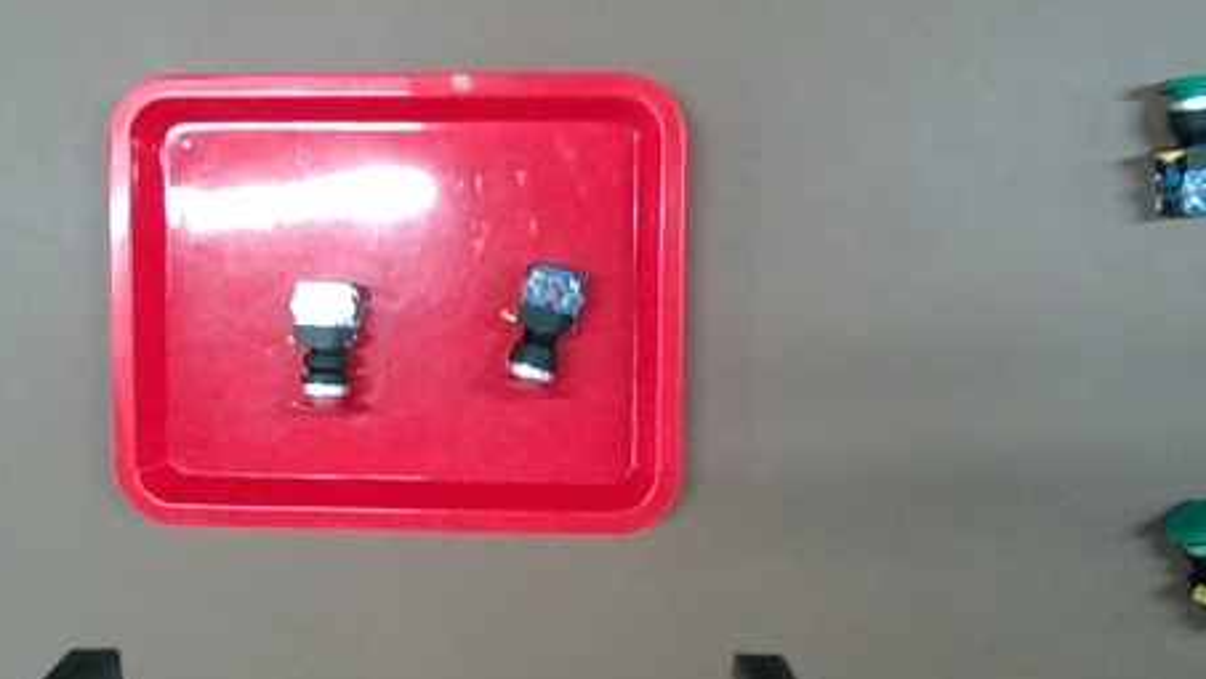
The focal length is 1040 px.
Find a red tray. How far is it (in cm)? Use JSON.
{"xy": [416, 187], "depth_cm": 62.0}
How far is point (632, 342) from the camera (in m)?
0.620
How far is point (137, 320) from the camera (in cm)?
61.0
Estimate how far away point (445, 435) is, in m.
0.630
